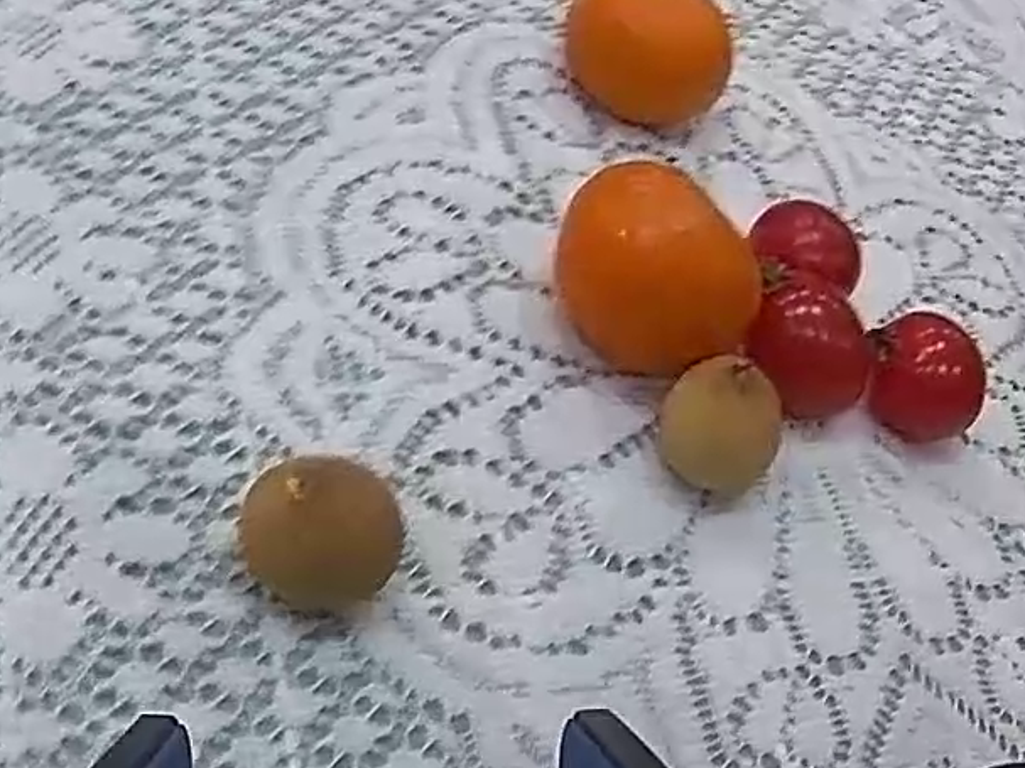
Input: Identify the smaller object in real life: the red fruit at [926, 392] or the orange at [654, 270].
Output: The red fruit.
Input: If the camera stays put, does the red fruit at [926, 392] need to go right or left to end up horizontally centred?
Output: Left.
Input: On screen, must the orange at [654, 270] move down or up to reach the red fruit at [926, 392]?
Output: Down.
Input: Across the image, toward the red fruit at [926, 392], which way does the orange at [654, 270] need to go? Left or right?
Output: Right.
